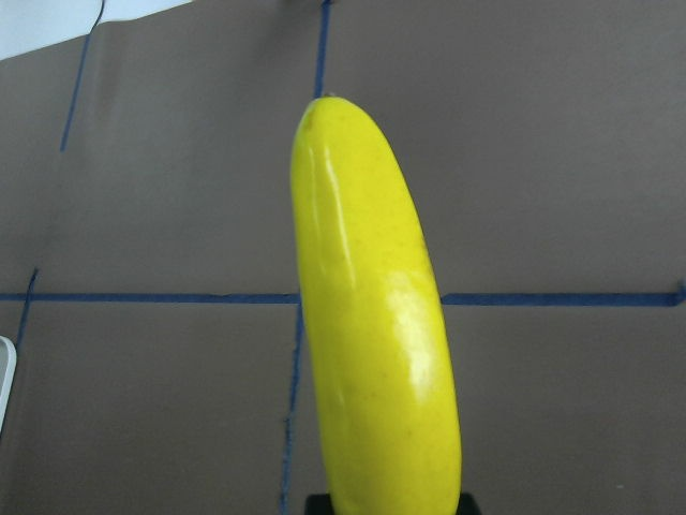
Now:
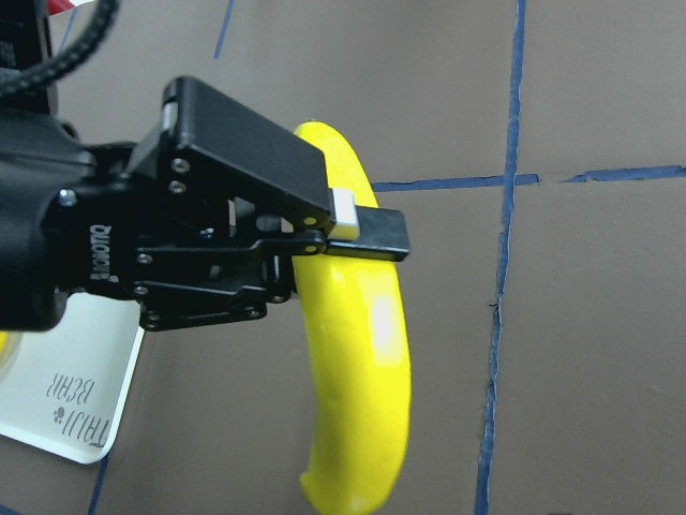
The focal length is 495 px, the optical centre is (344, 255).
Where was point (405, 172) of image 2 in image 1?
[221, 285]
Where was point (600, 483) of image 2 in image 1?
out of view
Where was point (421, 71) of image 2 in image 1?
[236, 182]
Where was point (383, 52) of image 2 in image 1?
[205, 159]
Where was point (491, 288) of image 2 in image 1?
[284, 403]
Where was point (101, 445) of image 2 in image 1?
out of view
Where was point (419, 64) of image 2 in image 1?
[234, 175]
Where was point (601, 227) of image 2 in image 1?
hidden
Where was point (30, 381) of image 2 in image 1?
out of view
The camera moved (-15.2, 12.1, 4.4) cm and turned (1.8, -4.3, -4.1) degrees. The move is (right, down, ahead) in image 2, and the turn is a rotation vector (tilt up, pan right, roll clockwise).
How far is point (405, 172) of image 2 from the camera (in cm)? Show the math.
In image 1: (221, 285)
Lens distortion: small
Corrected for the turn = (221, 285) rotated by (-1.8, 4.3, 4.1) degrees = (257, 293)
Disparity in x = 257 - 405 = -148 px
Pixels from centre = 257 - 344 = -87 px
Depth = (focal length × move right - pixels from centre × move ahead) / disparity = (495 × (-15.2) - (-87) × 4.4) / (-148) = (-7524 - (-382.8)) / (-148) = -7141.2 / (-148) = 48.3 cm
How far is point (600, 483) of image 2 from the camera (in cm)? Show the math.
In image 1: out of view, so can't triangulate
Depth by eye ≈ 33.6 cm
